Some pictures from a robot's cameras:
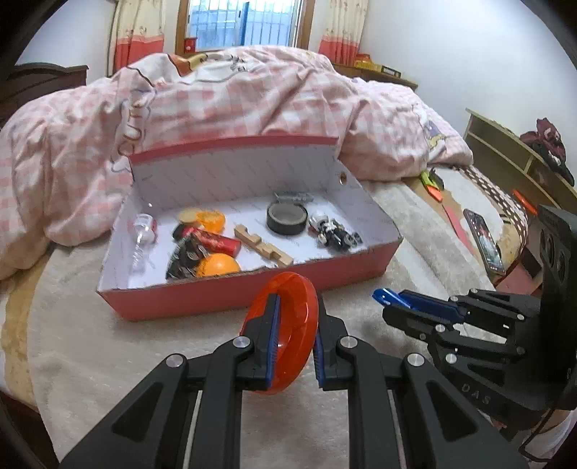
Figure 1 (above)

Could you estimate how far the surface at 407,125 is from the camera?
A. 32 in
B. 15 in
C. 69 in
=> B. 15 in
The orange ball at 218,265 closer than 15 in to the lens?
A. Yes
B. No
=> A. Yes
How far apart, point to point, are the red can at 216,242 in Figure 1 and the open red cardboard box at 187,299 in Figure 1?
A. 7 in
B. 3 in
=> B. 3 in
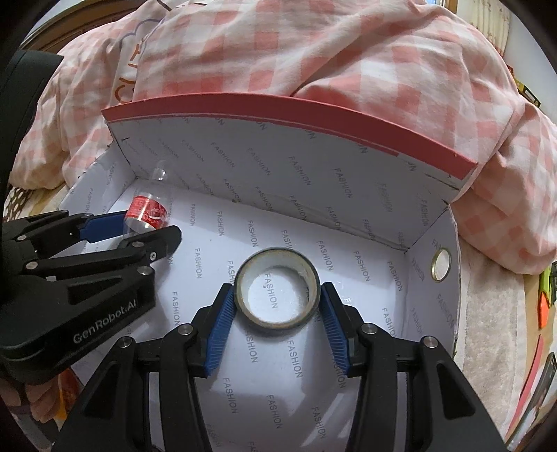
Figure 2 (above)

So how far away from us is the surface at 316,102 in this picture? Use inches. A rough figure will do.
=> 3 in
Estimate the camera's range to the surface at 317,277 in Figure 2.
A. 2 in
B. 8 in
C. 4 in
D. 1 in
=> C. 4 in
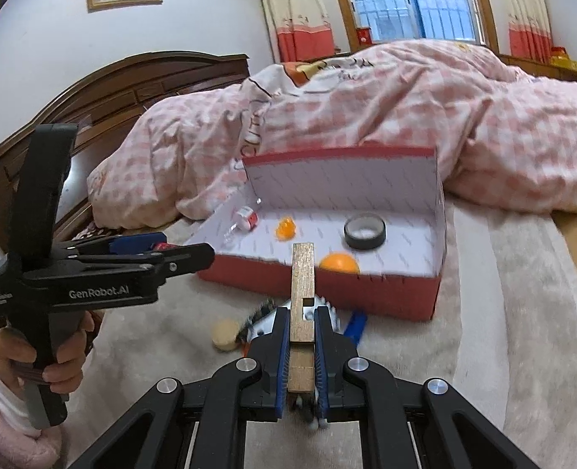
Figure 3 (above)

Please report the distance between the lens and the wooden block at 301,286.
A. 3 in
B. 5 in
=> B. 5 in
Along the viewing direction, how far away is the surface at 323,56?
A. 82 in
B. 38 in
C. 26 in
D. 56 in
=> A. 82 in
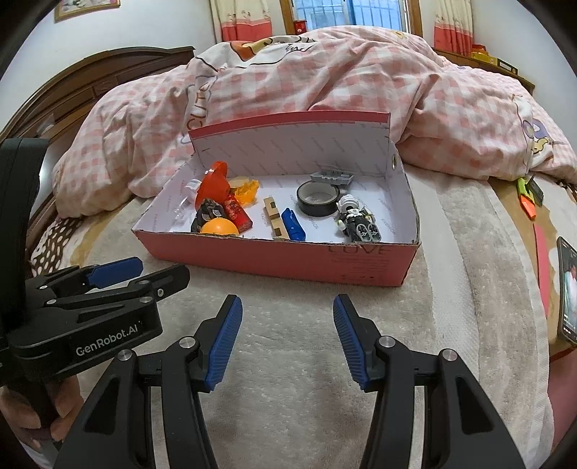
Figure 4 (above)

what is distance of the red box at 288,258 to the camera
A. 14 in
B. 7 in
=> B. 7 in
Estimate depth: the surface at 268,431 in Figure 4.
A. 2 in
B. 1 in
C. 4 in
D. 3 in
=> C. 4 in
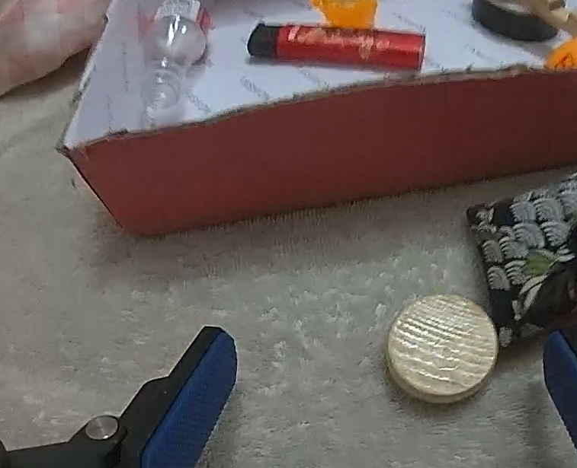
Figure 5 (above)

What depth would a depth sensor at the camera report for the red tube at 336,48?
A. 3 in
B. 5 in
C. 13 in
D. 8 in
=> D. 8 in
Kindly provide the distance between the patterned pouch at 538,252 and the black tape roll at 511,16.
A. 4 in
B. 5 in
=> B. 5 in
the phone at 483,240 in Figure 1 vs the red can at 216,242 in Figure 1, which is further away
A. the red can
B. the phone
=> B. the phone
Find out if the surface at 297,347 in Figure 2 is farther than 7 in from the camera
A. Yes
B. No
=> B. No
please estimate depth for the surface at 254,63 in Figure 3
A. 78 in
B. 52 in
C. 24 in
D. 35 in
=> A. 78 in
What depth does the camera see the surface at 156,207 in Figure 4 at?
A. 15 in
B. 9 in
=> B. 9 in
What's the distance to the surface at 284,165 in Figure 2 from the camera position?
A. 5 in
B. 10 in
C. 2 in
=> A. 5 in
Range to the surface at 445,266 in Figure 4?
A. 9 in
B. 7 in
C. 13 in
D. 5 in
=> B. 7 in
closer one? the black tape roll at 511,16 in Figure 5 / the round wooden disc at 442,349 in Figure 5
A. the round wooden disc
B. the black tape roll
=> A. the round wooden disc
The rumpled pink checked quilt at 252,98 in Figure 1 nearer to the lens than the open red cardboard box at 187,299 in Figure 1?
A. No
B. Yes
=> A. No
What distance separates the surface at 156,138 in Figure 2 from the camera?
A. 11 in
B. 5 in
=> B. 5 in
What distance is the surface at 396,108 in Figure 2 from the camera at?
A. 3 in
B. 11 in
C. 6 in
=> A. 3 in
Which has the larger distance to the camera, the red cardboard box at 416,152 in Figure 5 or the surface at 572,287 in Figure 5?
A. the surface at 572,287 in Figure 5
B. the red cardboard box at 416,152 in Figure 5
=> B. the red cardboard box at 416,152 in Figure 5
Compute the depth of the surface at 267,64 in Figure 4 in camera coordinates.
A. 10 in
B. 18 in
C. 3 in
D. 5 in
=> A. 10 in
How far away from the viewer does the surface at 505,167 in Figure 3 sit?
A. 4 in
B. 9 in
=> B. 9 in
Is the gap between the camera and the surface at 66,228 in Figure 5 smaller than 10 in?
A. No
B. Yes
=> B. Yes
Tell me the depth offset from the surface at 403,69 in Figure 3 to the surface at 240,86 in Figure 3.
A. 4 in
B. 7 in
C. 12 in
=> B. 7 in
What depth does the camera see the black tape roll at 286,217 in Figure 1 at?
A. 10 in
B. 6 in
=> A. 10 in
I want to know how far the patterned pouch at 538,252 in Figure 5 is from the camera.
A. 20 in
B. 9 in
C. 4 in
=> C. 4 in
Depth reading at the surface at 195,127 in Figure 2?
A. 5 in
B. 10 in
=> A. 5 in
